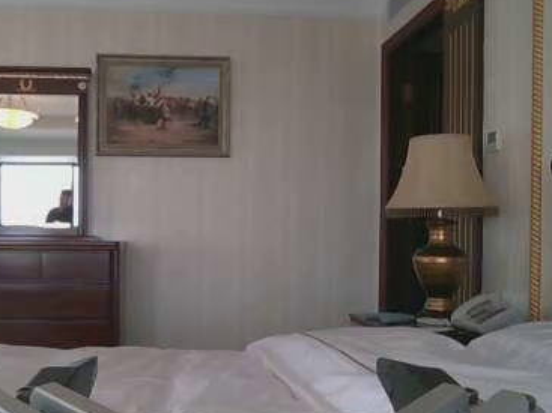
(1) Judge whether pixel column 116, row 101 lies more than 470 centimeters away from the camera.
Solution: no
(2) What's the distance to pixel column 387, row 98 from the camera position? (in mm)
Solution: 3670 millimeters.
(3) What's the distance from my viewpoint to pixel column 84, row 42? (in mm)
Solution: I'd estimate 3449 millimeters.
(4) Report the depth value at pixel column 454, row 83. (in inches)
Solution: It's roughly 110.6 inches from the lens.
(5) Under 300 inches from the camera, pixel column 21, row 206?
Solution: yes
